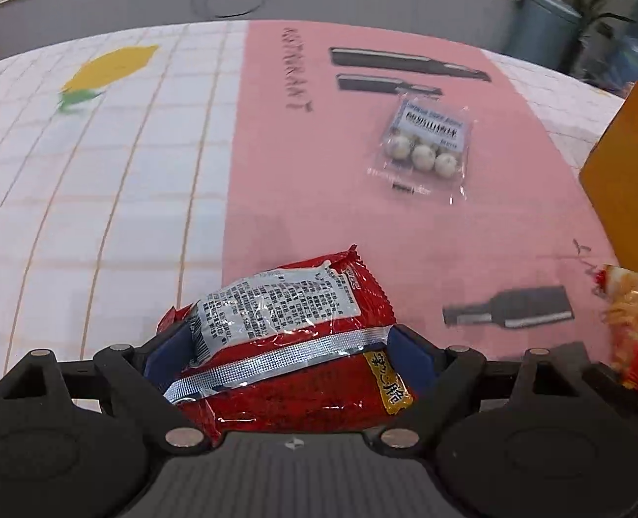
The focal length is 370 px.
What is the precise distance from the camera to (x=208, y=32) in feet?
1.03

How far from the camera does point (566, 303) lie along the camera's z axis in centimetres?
18.9

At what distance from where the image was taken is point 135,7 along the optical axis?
98.5 centimetres

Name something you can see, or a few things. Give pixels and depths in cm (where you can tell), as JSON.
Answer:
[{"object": "white checked cloth", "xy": [71, 189], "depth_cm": 19.0}, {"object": "red snack packet", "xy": [293, 333], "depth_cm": 13.4}, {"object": "orange box", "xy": [635, 181]}, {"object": "pink cloth", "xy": [341, 189], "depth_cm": 21.3}]

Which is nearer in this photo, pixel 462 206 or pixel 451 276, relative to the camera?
pixel 451 276

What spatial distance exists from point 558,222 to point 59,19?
162.8 centimetres

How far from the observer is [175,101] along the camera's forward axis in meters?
0.24

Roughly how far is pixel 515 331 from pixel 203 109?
250 millimetres

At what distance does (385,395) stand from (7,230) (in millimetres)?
232

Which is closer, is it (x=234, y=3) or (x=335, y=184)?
(x=335, y=184)

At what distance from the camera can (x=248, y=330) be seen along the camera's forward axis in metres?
0.13

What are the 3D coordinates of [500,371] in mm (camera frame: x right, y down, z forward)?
(51, 31, 90)

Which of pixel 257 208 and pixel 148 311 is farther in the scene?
pixel 257 208

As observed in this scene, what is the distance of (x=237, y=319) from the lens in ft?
0.44

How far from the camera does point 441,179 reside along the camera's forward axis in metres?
0.23

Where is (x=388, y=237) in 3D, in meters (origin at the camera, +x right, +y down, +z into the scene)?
(0.038, -0.012, 0.198)

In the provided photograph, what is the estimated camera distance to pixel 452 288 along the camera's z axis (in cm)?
18.6

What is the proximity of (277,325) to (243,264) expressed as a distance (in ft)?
0.18
